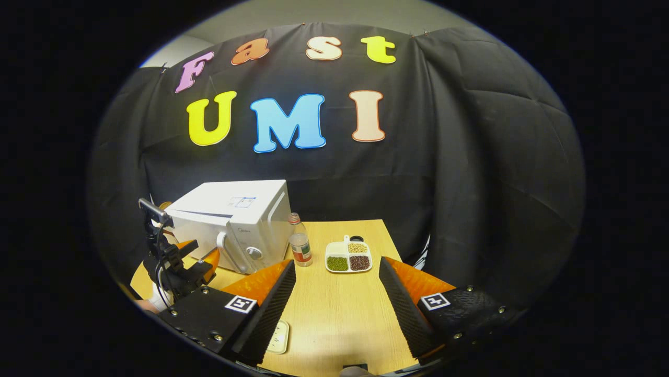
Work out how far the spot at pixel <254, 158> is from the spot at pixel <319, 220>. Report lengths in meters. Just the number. 0.489
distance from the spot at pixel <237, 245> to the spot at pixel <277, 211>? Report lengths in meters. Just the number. 0.180
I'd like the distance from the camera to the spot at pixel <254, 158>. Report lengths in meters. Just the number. 0.737
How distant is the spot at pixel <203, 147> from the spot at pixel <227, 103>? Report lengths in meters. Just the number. 0.291
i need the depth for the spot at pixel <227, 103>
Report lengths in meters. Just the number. 0.605
